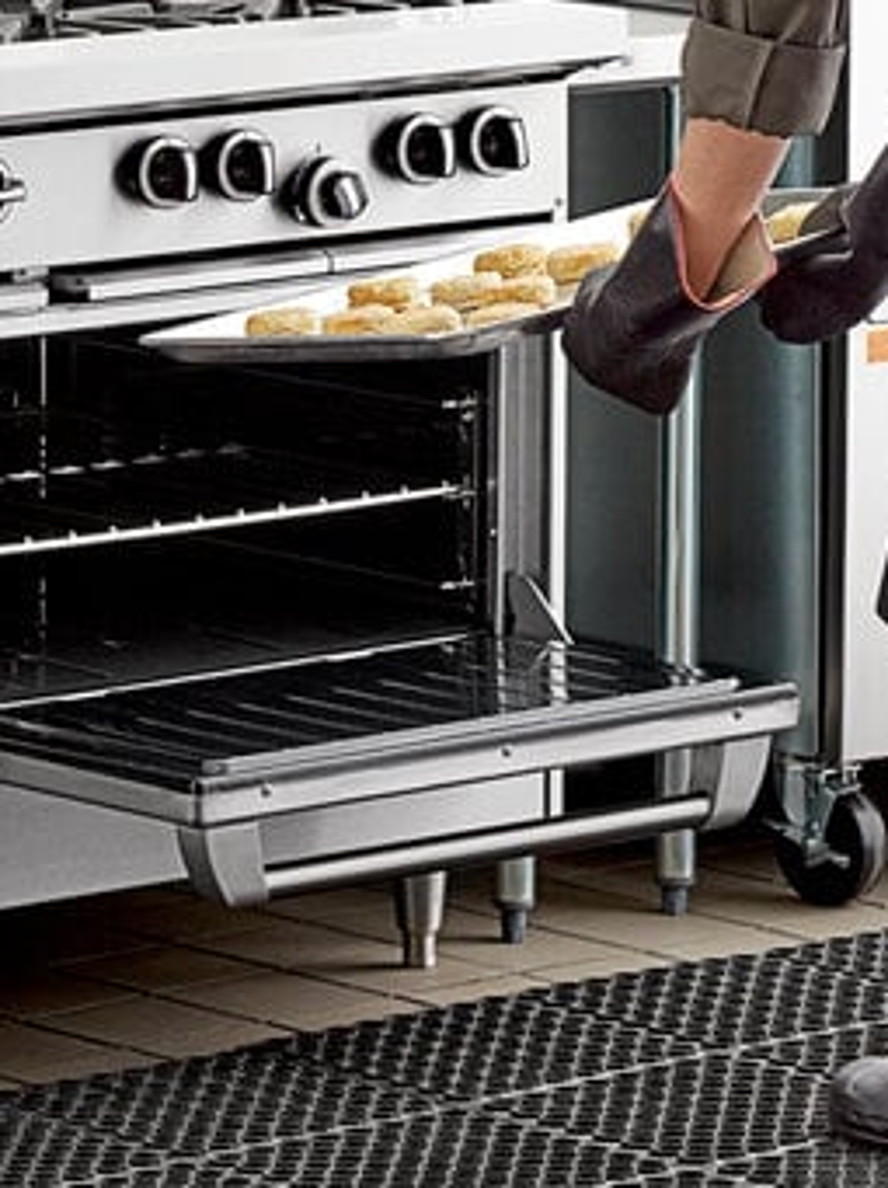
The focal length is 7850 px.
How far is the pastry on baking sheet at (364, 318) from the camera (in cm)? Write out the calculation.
Edge pixels: (321, 320), (398, 320)
Actual size ≈ 7.1 cm
Apparent size = 398 - 321 = 77 px
Distance = focal length * actual size / apparent size = 7850 * 7.1 / 77 = 723.8 cm
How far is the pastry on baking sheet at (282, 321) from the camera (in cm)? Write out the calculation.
Edge pixels: (245, 322), (319, 319)
Actual size ≈ 7.0 cm
Apparent size = sqrt((319 - 245)^2 + (322 - 319)^2) = 74 px
Distance = focal length * actual size / apparent size = 7850 * 7.0 / 74 = 742.6 cm
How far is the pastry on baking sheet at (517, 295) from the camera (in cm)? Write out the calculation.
Edge pixels: (467, 292), (557, 294)
Actual size ≈ 8.4 cm
Apparent size = sqrt((557 - 467)^2 + (294 - 292)^2) = 90 px
Distance = focal length * actual size / apparent size = 7850 * 8.4 / 90 = 732.7 cm
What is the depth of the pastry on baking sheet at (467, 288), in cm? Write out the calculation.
Edge pixels: (430, 300), (505, 282)
Actual size ≈ 7.4 cm
Apparent size = sqrt((505 - 430)^2 + (300 - 282)^2) = 77 px
Distance = focal length * actual size / apparent size = 7850 * 7.4 / 77 = 754.4 cm
